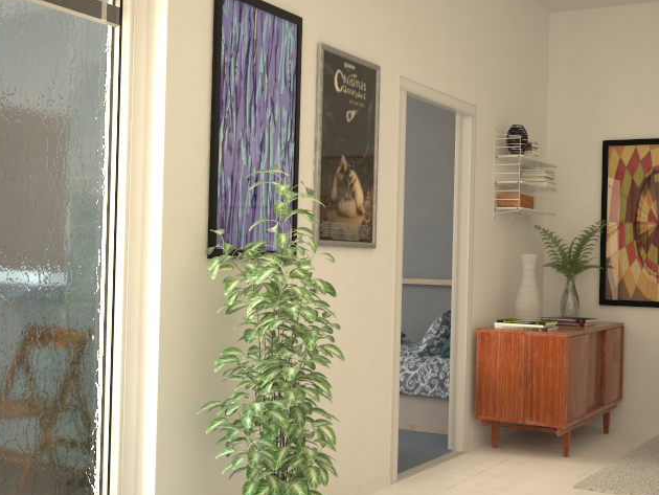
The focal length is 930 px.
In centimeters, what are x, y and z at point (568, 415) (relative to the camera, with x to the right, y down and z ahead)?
(135, 95, 516)

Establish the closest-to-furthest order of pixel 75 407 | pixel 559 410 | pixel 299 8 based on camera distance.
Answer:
pixel 75 407
pixel 299 8
pixel 559 410

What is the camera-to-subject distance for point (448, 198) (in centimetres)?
692

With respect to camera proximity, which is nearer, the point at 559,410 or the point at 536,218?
the point at 559,410

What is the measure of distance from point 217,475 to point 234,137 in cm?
125

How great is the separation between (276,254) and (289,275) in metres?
0.18

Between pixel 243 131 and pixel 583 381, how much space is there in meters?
2.88

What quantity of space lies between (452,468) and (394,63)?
216cm

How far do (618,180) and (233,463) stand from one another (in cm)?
408

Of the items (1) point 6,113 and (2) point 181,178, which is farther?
(2) point 181,178

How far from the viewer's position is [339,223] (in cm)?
412

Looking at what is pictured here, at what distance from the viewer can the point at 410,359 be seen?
20.1ft

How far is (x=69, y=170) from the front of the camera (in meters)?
2.99

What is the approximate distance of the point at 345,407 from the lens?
4218 millimetres

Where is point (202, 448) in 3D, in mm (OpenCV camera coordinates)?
(-456, 723, 3375)

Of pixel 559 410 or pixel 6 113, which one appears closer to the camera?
pixel 6 113

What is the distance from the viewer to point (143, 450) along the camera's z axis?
126 inches

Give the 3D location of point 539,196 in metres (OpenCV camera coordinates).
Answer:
(1.46, -0.36, 6.40)

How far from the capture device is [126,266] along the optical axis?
125 inches

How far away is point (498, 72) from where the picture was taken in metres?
5.72

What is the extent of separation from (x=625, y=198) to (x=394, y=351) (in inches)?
97.4

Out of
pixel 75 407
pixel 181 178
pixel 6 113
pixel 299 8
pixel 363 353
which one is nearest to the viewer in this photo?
pixel 6 113

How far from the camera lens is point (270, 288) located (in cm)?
317
